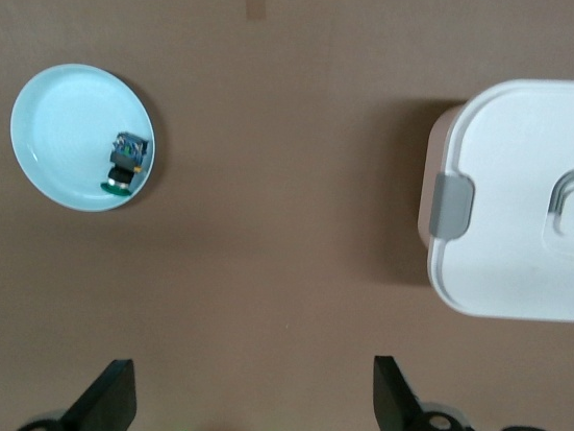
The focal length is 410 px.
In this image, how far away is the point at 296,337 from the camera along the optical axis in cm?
60.7

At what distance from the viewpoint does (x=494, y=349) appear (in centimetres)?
60.8

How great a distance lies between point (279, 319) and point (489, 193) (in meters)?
0.343

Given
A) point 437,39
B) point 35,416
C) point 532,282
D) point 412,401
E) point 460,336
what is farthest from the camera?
point 35,416

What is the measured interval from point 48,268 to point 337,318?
427mm

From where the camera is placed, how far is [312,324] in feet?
1.968

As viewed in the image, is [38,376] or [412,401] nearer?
[412,401]

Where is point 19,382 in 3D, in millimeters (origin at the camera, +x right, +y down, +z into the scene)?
(-427, 266, 635)

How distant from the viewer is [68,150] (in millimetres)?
526

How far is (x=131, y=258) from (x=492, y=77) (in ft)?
1.755

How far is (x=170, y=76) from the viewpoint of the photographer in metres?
0.502

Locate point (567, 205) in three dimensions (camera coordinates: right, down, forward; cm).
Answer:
(26.9, -1.0, 38.7)

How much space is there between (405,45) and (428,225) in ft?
0.759

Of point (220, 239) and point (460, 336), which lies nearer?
point (220, 239)

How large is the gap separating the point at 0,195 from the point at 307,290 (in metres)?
0.448

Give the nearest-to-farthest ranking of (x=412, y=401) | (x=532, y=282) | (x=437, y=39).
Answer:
1. (x=412, y=401)
2. (x=532, y=282)
3. (x=437, y=39)

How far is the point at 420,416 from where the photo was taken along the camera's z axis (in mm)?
108

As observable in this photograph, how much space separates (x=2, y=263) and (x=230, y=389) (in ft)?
1.272

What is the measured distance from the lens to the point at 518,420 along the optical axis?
25.37 inches

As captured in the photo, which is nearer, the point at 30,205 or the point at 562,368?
the point at 30,205

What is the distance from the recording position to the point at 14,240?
566mm

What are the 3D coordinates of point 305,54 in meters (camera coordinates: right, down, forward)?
(0.023, -0.197, 0.493)

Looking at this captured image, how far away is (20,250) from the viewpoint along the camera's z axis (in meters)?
0.571
